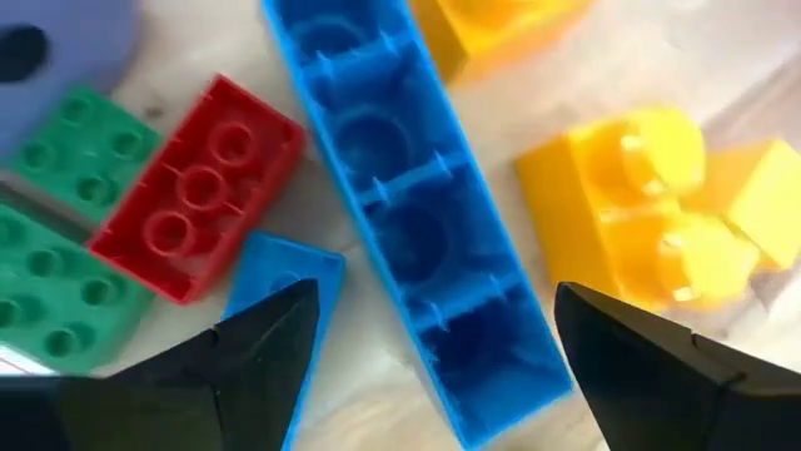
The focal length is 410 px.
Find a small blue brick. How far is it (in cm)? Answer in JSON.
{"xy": [290, 259], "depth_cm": 13.4}
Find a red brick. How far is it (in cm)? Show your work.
Location: (200, 188)
Edges: (139, 280), (271, 108)
Size in the image = √((271 - 139)² + (280 - 108)²) = 217 px
True size ≈ 6.3 cm
Depth = focal length · true size / size in the image = 410 · 6.3 / 217 = 11.9 cm
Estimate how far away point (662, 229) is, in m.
0.117
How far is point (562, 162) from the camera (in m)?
0.135
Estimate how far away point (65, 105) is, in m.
0.118
